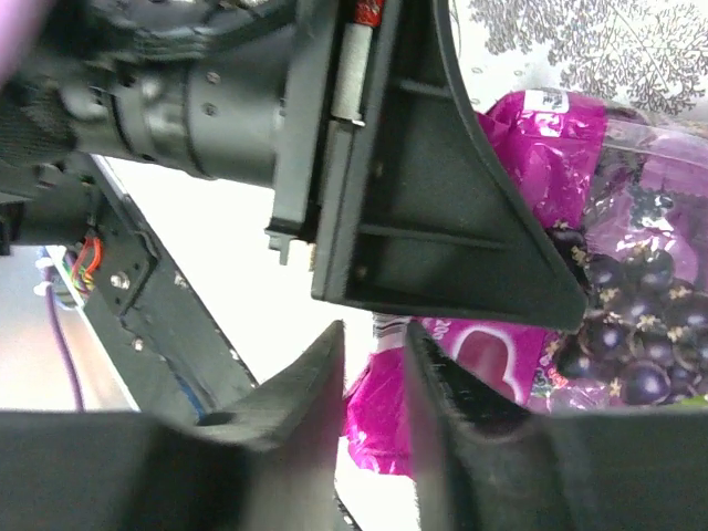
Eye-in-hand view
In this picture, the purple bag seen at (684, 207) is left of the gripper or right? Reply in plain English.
To grasp the purple bag seen at (684, 207), the jaws have to slide right.

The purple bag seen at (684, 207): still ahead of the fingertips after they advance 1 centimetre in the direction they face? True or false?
true

